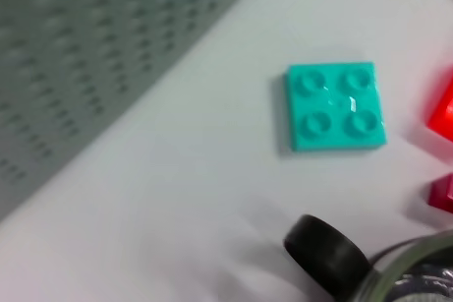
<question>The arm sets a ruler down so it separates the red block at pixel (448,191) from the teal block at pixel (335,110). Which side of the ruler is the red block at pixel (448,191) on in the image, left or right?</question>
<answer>Right.</answer>
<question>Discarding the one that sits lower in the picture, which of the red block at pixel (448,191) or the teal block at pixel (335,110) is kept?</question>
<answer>The teal block.</answer>
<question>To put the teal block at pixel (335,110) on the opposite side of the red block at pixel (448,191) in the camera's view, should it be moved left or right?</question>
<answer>Right.</answer>
